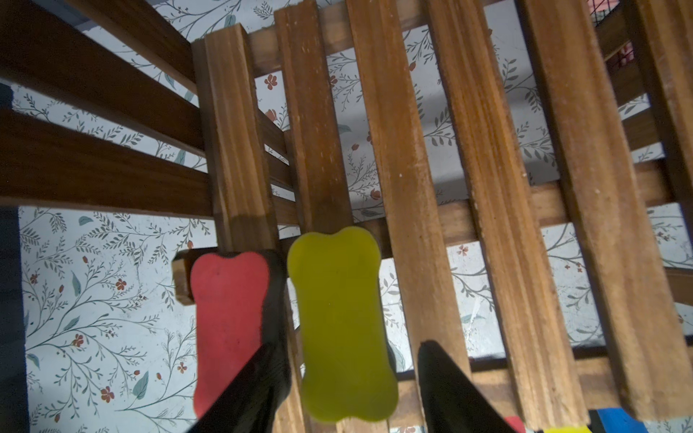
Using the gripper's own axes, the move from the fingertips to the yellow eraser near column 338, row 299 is 0.1 inches to the left, 0.6 inches up and 0.4 inches forward.
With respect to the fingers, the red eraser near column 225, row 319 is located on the left.
